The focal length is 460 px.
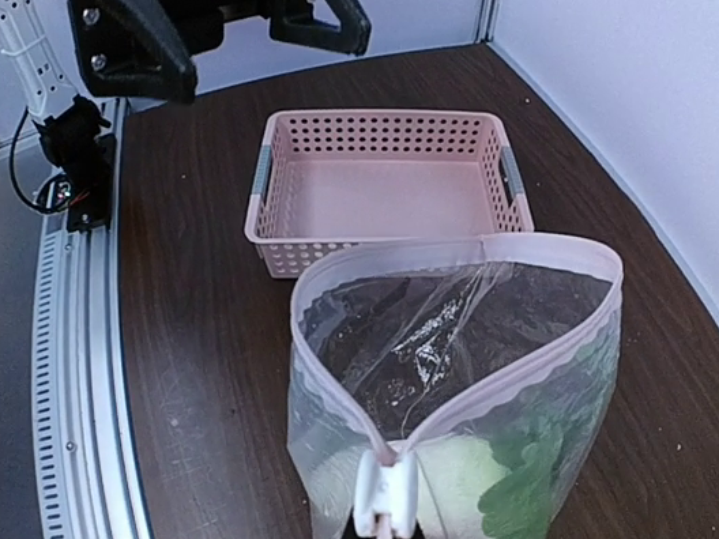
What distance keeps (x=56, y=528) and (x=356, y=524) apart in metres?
0.47

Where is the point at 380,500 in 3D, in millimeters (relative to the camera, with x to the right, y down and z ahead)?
(3, 42, 76)

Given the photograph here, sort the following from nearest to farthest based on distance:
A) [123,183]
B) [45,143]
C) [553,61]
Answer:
[45,143], [123,183], [553,61]

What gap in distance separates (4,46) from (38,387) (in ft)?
1.29

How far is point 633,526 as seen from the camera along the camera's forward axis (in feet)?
1.16

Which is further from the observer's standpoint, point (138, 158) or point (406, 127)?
point (138, 158)

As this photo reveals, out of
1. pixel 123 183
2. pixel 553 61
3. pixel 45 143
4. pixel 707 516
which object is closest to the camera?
pixel 707 516

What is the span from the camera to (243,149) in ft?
2.12

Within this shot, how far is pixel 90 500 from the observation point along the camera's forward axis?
374 mm

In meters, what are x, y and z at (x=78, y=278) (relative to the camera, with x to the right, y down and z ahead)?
(-0.363, 0.011, 0.521)

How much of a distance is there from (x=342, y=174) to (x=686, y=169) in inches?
18.65

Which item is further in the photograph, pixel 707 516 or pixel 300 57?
pixel 300 57

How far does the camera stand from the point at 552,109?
705 mm

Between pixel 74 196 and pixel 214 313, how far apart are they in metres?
0.30

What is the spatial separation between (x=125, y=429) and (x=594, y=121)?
778 mm

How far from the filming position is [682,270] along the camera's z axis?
536 mm

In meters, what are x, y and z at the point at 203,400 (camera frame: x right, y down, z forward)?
(-0.160, 0.133, 0.441)

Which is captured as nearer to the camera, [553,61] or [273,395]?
[273,395]

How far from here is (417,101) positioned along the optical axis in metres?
0.71

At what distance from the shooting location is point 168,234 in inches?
22.03

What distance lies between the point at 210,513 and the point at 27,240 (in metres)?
0.47

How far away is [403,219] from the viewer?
565 millimetres

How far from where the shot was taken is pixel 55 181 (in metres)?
0.62
